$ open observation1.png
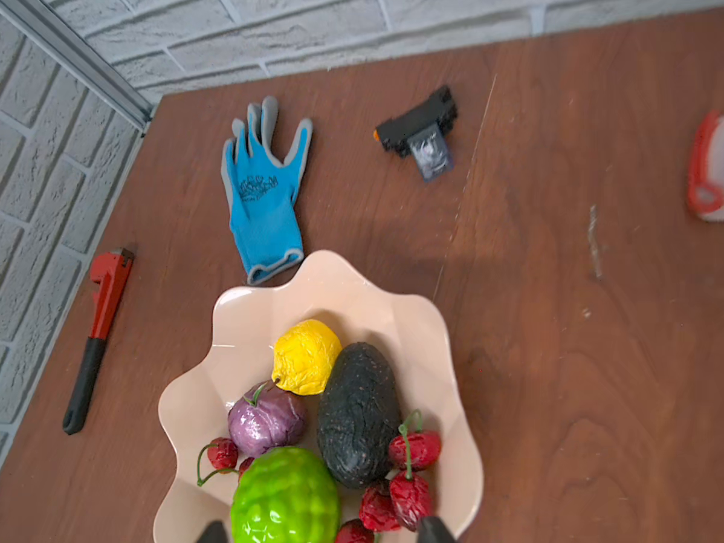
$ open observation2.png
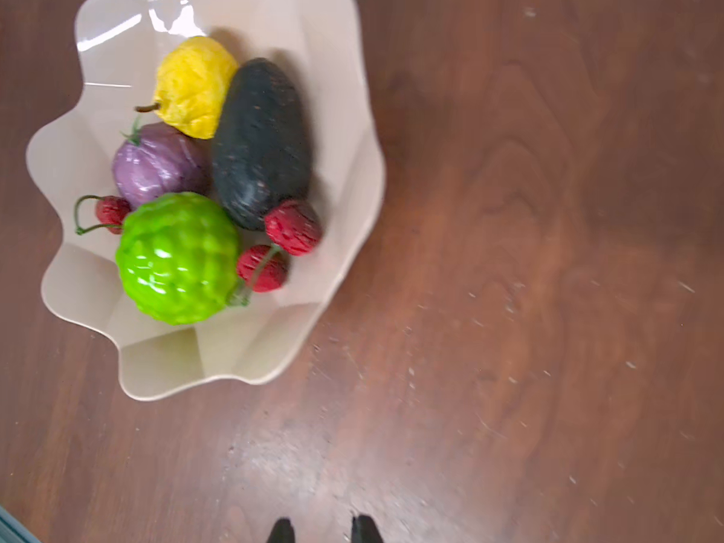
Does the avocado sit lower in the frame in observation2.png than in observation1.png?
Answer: no
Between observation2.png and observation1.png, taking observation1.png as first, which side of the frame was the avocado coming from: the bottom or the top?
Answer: the bottom
